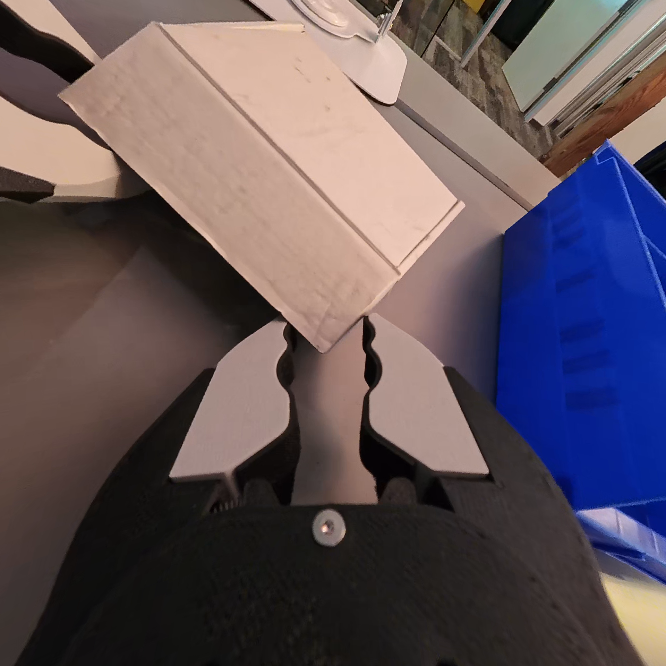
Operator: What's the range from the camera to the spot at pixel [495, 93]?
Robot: 299.5 centimetres.
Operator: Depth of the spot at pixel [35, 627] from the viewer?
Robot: 8.7 centimetres.
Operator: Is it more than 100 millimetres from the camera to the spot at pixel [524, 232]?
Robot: Yes.
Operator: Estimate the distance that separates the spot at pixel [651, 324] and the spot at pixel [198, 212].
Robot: 22.3 centimetres.
